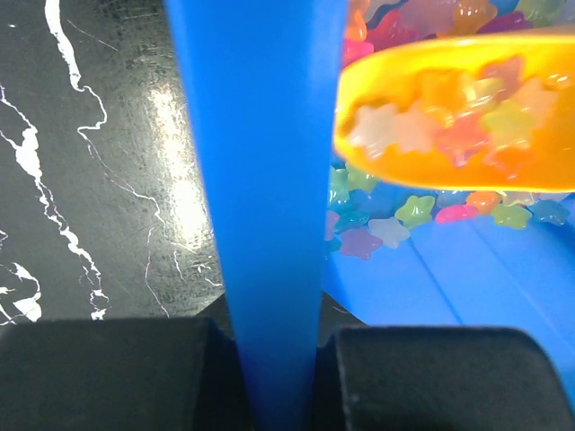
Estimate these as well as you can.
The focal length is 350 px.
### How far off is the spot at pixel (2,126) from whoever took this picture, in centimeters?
18.0 cm

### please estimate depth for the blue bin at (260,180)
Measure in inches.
1.6 in

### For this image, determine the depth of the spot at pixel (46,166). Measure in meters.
0.193 m

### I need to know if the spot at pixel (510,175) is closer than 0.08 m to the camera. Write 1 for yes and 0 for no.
0

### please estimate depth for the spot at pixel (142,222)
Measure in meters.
0.219 m

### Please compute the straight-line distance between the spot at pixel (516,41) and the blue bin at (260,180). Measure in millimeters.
130 mm

